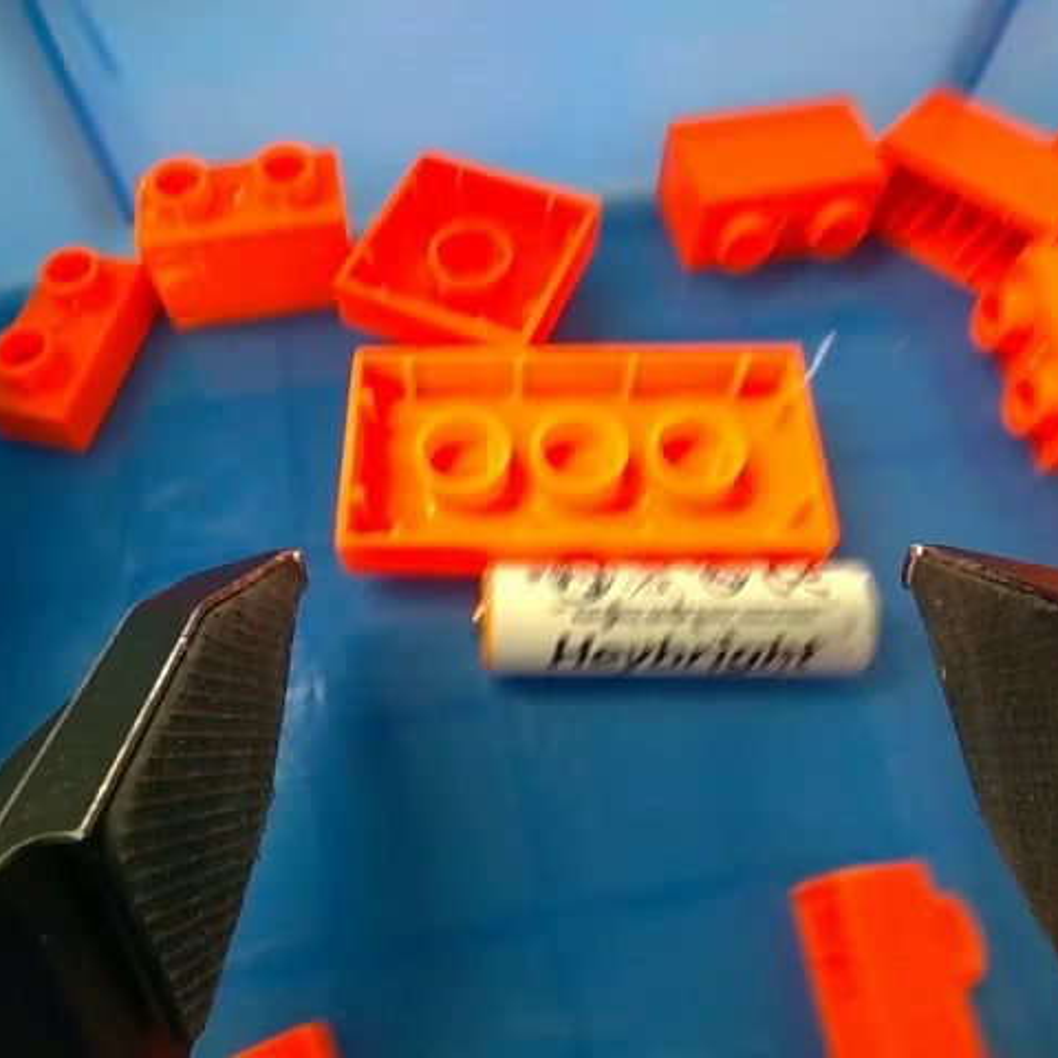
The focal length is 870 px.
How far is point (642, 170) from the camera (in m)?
0.165
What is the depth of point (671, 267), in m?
0.158
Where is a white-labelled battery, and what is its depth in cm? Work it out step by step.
Position in the image: (567, 618)
Opposite edges: (477, 618), (878, 618)
Apparent size = 878 - 477 = 401 px
Actual size ≈ 5.2 cm
Depth = focal length · actual size / apparent size = 870 · 5.2 / 401 = 11.3 cm
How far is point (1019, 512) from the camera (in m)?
0.132
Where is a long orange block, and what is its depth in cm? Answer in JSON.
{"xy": [563, 450], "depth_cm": 12.5}
